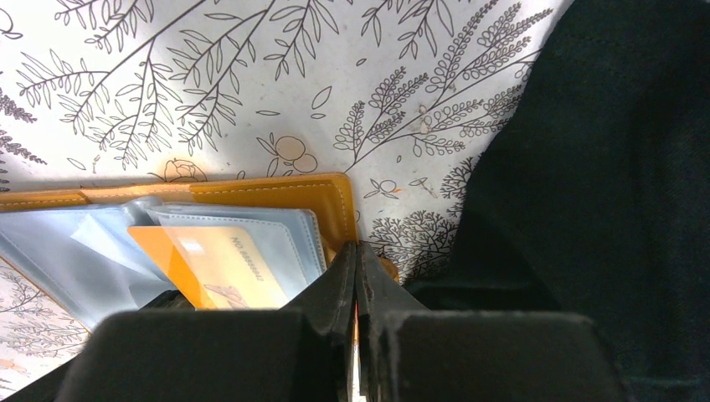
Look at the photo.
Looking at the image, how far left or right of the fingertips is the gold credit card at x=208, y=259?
Left by 5.7cm
